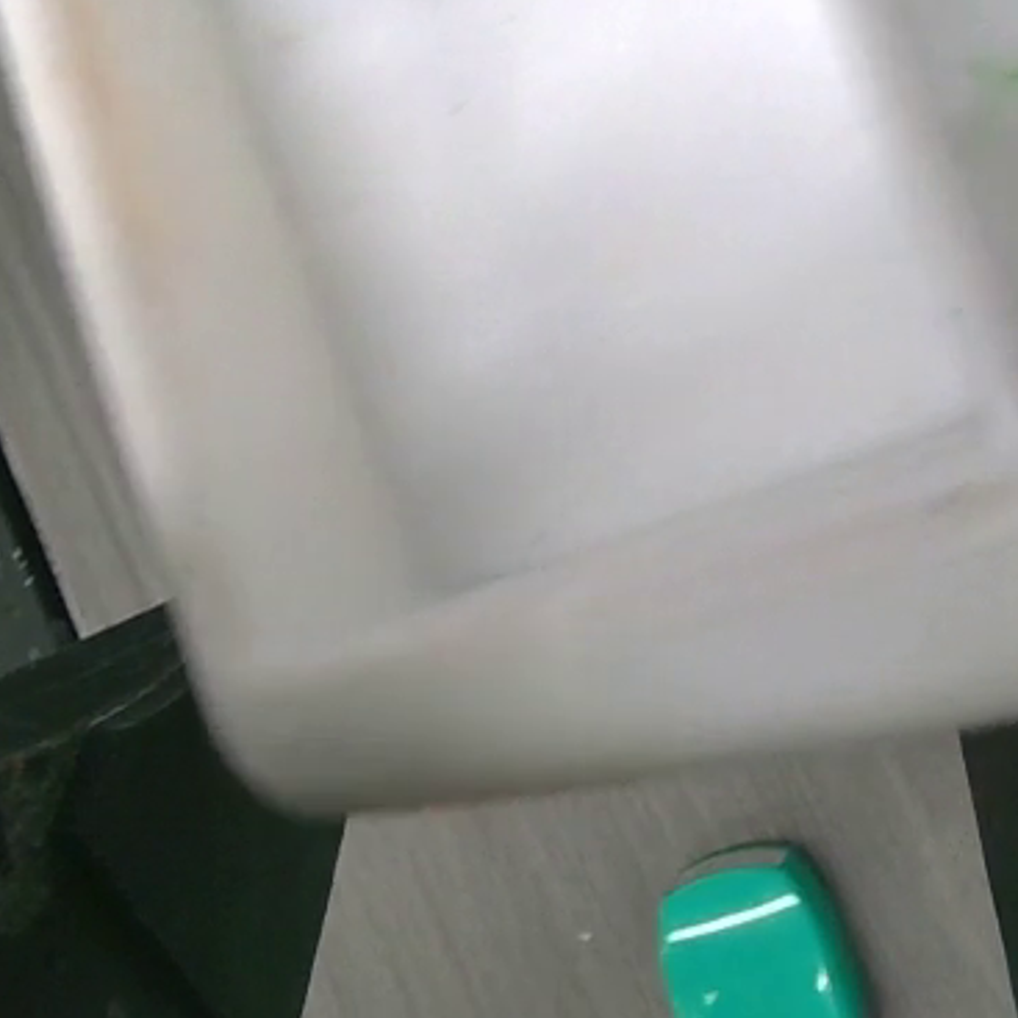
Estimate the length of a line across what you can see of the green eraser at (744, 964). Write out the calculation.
True size ≈ 4.4 cm
Edges: (664, 981), (846, 945)
Size in pixels = √((846 - 664)² + (981 - 945)²) = 186 px
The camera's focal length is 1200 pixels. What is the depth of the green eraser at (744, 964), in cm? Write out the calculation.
Depth = focal length × true size / size in pixels = 1200 × 4.4 / 186 = 28.4 cm
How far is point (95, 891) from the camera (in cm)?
7.7
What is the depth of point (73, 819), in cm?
7.4
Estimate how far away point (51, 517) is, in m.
0.354
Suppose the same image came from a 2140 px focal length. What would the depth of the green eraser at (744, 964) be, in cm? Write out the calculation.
Depth = focal length × true size / size in pixels = 2140 × 4.4 / 186 = 50.6 cm
